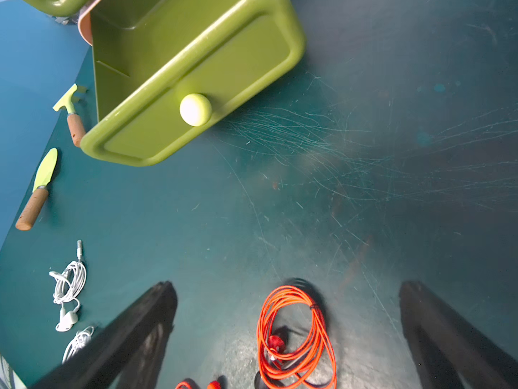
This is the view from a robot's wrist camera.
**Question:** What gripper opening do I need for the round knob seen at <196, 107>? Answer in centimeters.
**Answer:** 2.4 cm

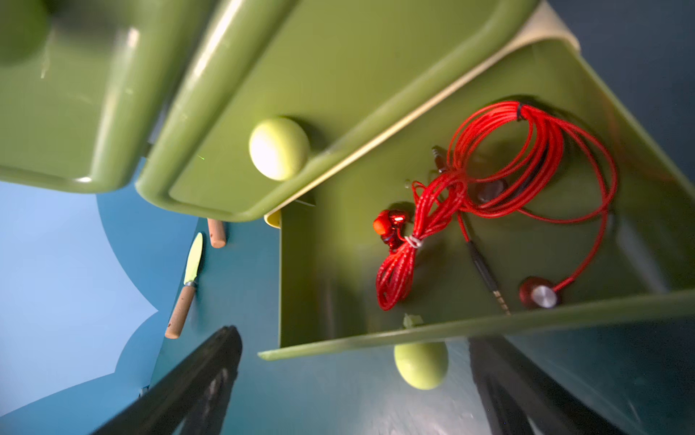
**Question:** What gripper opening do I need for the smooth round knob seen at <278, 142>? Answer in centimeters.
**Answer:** 2.2 cm

